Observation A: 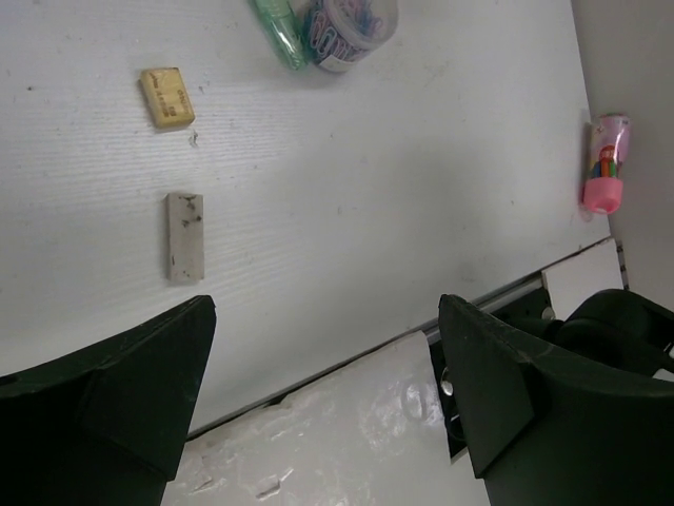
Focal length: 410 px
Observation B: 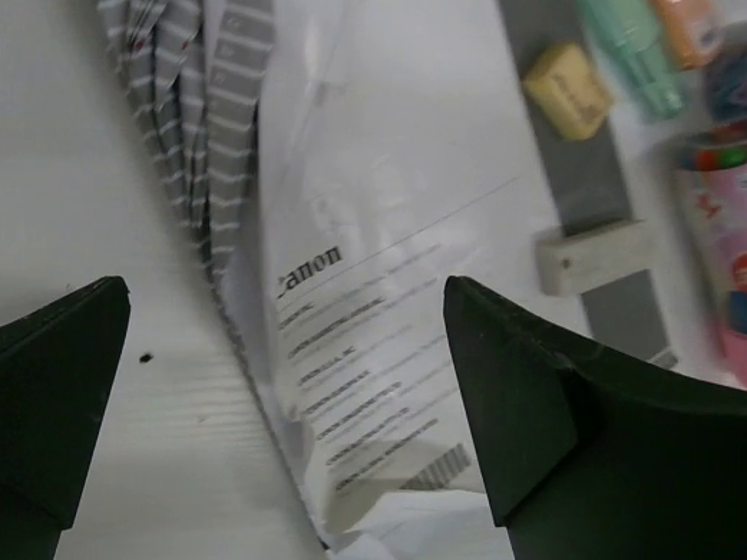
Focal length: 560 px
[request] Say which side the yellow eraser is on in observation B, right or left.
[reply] right
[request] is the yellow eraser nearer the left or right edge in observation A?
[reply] left
